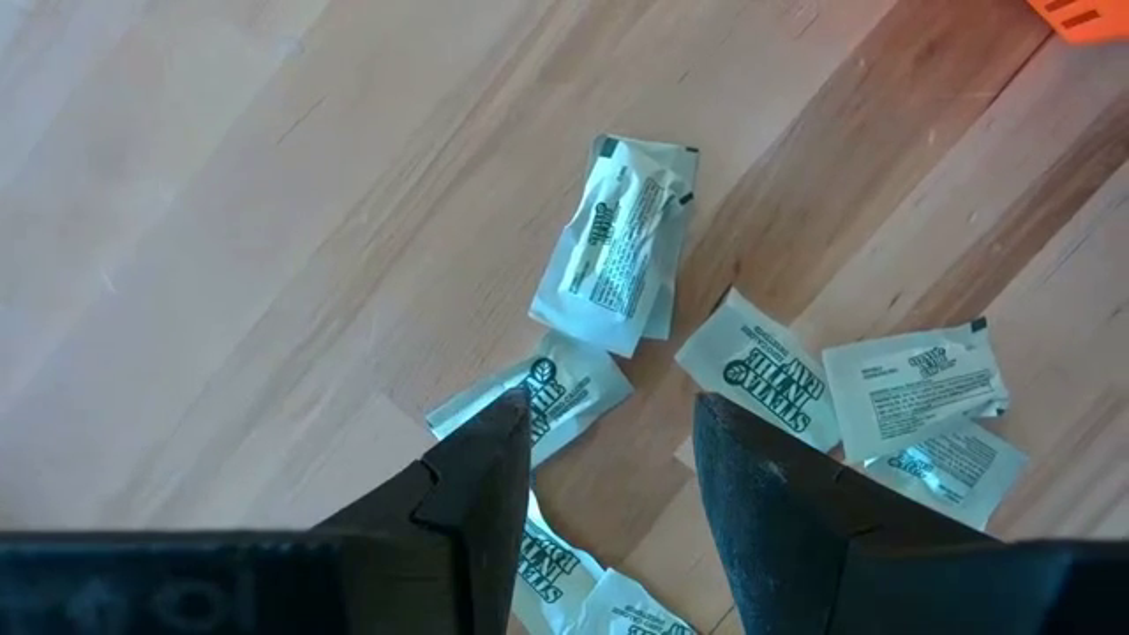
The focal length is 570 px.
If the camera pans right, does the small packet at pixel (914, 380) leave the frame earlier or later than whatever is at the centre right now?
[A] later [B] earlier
[A]
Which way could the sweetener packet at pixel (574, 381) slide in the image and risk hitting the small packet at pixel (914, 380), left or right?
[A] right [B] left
[A]
